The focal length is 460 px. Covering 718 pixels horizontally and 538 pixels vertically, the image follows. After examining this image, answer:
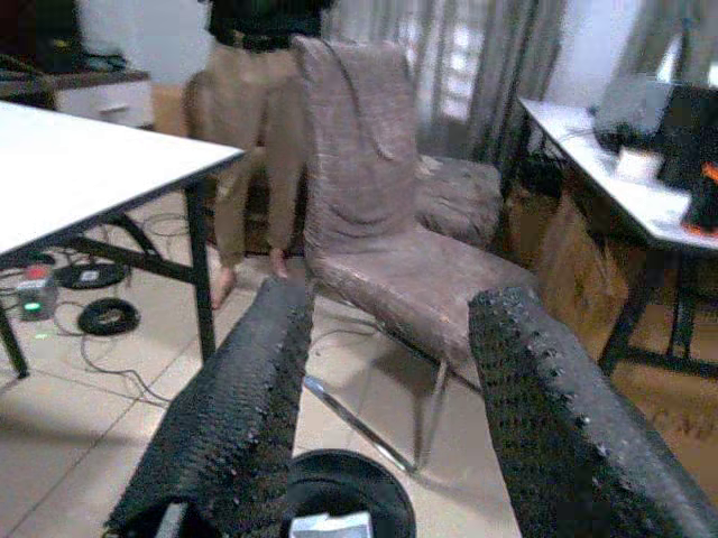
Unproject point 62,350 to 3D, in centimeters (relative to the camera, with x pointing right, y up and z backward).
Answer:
(-83.5, -24.0, -126.7)

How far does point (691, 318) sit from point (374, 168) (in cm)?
68.7

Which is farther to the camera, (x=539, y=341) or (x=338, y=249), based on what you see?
(x=338, y=249)

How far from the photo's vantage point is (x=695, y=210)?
619mm

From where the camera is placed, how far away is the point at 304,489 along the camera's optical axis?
2.593 feet

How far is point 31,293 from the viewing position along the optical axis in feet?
4.48

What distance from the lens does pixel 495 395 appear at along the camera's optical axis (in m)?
0.09

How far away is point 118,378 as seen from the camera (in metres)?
1.19

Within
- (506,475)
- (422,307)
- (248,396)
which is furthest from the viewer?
(422,307)

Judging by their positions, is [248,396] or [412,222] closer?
[248,396]

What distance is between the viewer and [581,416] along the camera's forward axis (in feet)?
0.20

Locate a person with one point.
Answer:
[254, 112]

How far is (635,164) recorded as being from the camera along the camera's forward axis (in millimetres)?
890

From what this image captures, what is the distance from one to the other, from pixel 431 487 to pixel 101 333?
3.303 ft

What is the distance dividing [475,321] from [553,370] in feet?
0.11

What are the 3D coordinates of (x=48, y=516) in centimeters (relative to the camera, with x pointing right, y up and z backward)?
(-59.9, -48.3, -87.4)

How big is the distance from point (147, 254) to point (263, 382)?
80.8 centimetres

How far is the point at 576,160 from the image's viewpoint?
974 mm
